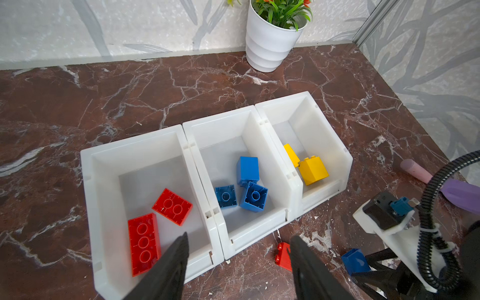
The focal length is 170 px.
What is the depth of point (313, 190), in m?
0.290
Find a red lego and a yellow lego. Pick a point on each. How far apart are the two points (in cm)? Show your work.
Red lego: pixel (172, 206), depth ≈ 25.0 cm
Yellow lego: pixel (312, 169), depth ≈ 30.8 cm
Gap across the image ≈ 23.7 cm
Depth gap = 30.8 - 25.0 = 5.8 cm
Straight-line distance = √(gap across the image² + depth gap²) = √(23.7² + 5.8²) = 24.4 cm
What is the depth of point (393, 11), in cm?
54.0
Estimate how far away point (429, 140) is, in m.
0.463
